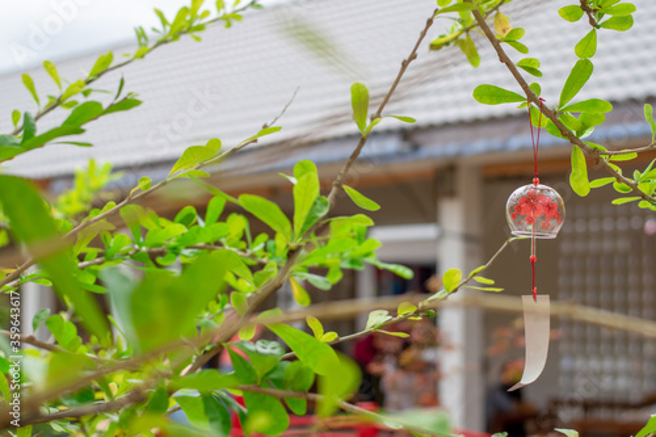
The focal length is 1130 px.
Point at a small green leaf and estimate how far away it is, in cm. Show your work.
Pixel: (307, 349)
Endpoints: (272, 324), (335, 368)
Span in the image = √((335 − 272)² + (368 − 324)²) = 77 px
True span ≈ 4.6 cm
Distance = focal length × true span / span in the image = 1130 × 4.6 / 77 = 67.5 cm
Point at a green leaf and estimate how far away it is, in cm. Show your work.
Pixel: (175, 299)
Endpoints: (135, 335), (226, 256)
Span in the image = √((226 − 135)² + (335 − 256)²) = 121 px
True span ≈ 5.0 cm
Distance = focal length × true span / span in the image = 1130 × 5.0 / 121 = 46.7 cm
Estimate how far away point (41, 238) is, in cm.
47.6
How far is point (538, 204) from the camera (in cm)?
92.5
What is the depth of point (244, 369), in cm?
72.9
